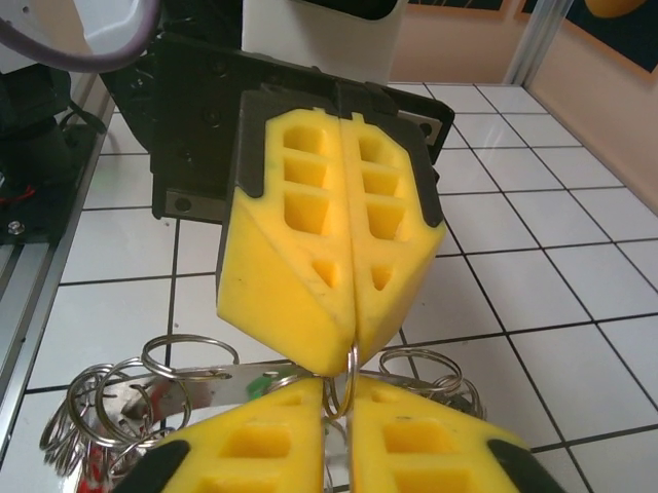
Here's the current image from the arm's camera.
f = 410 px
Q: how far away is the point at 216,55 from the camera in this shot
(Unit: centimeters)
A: Close to 11.4 centimeters.
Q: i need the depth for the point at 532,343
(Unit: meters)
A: Close to 0.373 meters.
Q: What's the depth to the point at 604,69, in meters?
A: Somewhere near 0.641 meters.
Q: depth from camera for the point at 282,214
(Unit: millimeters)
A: That's 83 millimeters.
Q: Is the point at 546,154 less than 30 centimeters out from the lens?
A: No.
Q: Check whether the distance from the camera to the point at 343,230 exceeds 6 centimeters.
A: Yes.
